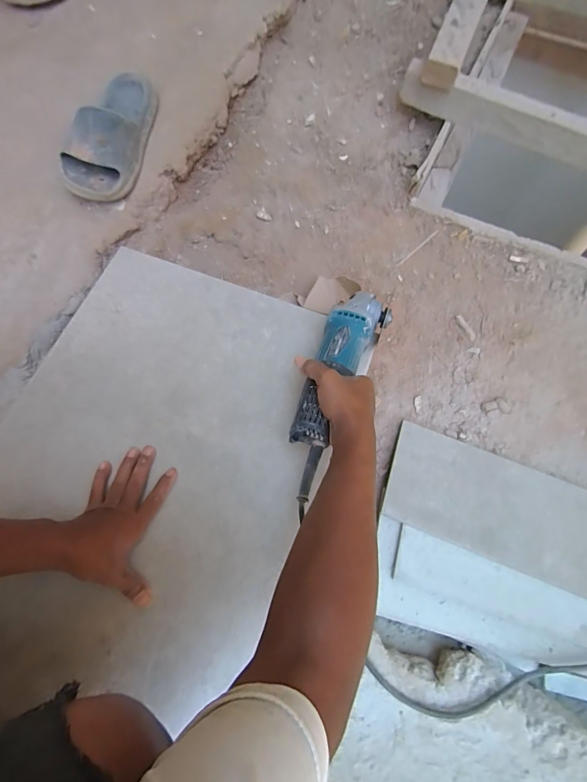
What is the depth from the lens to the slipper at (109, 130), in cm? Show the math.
Edges: (129, 73), (86, 200)
True size across the view: about 21.9 cm
Size in pixels = sqrt((129 - 86)^2 + (200 - 73)^2) = 134 px
Focal length: about 370 px
Distance = focal length * true size / size in pixels = 370 * 21.9 / 134 = 60.5 cm
